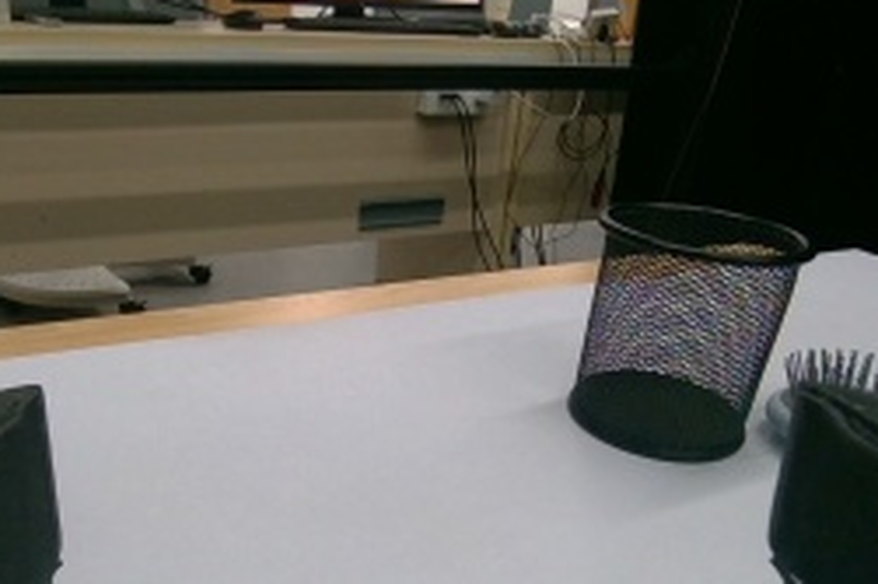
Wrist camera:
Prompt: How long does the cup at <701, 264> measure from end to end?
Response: 0.12 m.

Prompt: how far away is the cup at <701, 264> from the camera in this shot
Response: 0.30 m.

